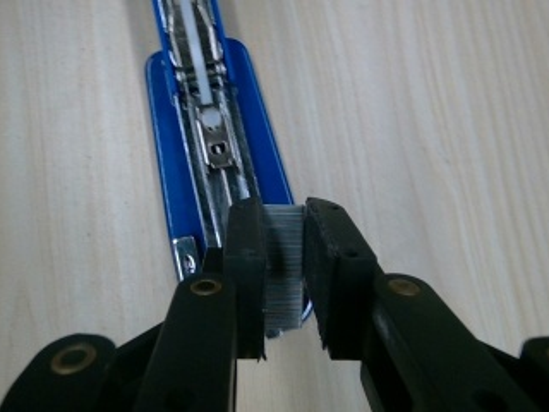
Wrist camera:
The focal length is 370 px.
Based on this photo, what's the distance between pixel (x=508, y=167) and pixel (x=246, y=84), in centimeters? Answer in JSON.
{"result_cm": 13.6}
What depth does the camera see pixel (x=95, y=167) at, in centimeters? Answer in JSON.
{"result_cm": 16.5}
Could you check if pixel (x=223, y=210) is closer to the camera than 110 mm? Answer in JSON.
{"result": false}
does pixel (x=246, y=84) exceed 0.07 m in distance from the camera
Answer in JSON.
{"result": true}
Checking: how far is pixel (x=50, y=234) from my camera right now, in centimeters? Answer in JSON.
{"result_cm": 16.0}
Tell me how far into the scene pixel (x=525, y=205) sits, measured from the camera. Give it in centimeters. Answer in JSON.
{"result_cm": 19.1}
